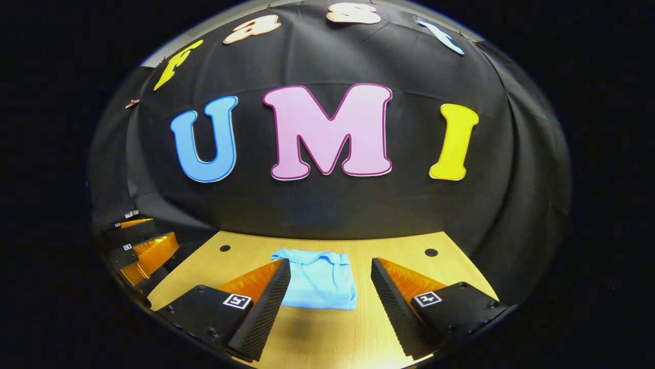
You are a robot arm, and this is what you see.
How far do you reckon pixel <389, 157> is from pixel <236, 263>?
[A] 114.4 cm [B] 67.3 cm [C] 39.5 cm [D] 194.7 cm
B
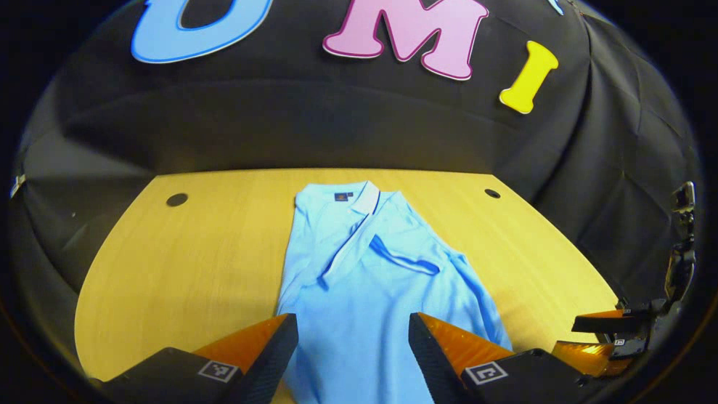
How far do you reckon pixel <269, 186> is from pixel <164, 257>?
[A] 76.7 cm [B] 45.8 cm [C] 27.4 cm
C
